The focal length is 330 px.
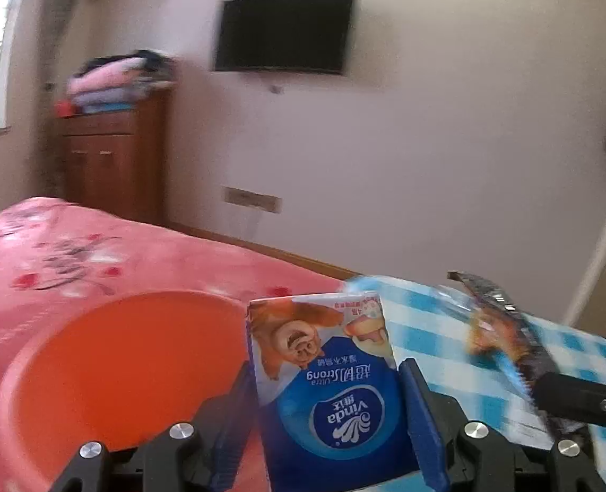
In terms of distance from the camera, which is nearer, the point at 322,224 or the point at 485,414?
the point at 485,414

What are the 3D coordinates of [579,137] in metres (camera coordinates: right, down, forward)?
(1.247, -0.564, 1.042)

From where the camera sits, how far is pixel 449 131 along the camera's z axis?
130.3cm

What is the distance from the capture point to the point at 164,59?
151.7 centimetres

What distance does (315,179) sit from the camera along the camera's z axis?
163.2 centimetres

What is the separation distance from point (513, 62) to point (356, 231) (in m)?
1.167

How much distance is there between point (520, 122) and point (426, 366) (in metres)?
1.327

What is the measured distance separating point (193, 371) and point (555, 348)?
590 mm

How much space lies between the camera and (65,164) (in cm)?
189.3

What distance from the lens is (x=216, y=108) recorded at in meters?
1.685

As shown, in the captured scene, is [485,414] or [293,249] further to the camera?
[293,249]

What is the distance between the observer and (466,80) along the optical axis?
1.186 m

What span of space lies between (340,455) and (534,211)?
1.612 meters

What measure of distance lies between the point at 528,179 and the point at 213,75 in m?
1.713

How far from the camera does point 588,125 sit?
99.8 centimetres

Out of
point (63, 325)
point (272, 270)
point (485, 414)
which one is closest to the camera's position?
point (63, 325)

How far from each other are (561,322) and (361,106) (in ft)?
5.148

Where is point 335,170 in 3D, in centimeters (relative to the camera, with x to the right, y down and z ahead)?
(15.3, -37.3, 157.7)

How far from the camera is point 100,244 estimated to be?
2.631 ft

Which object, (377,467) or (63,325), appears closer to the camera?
(377,467)

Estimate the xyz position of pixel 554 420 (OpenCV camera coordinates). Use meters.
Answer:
(0.122, 0.081, 0.105)

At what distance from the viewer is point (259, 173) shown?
5.684 ft

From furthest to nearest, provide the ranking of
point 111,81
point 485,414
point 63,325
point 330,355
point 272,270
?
point 111,81
point 272,270
point 485,414
point 63,325
point 330,355
